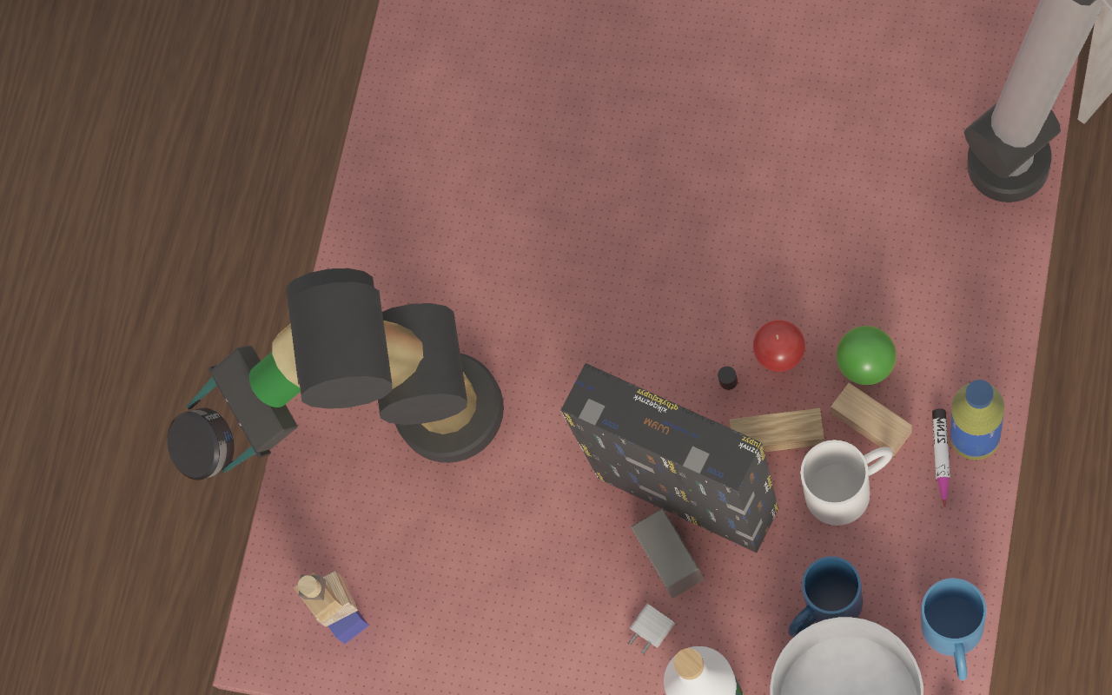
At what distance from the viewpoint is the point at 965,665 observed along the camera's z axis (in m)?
2.37

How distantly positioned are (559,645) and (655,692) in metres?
0.13

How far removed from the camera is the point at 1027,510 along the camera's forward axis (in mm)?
3431

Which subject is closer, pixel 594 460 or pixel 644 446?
pixel 644 446

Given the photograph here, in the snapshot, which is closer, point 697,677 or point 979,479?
point 697,677

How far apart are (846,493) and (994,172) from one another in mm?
425

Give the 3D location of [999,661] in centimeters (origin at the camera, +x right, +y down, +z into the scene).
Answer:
(70.2, 49.7, 336.3)

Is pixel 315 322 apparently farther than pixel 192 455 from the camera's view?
No

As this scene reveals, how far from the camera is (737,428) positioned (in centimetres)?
255.0

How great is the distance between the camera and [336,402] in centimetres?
237.5

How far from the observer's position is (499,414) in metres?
2.61

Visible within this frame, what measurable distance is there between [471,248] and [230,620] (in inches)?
21.83

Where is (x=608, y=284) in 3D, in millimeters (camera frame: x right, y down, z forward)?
(66, -79, 2663)

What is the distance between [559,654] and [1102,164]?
1562 millimetres

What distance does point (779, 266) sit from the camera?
2635 mm

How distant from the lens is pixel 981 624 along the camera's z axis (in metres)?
2.37

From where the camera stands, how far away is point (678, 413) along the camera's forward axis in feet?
7.50
